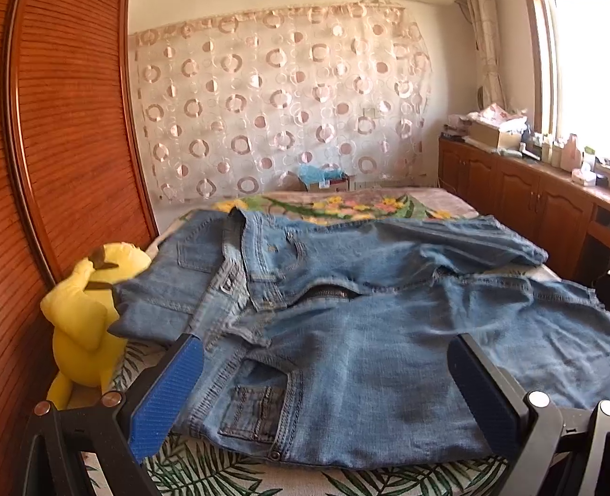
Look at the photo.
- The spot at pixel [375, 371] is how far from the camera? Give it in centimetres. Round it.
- 26 cm.
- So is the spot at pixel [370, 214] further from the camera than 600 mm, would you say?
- Yep.
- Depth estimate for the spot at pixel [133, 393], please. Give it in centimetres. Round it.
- 7 cm.
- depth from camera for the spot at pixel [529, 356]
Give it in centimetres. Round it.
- 24 cm.
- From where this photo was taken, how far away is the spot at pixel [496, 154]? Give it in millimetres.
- 1482 mm.
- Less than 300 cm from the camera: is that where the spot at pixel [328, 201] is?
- Yep.
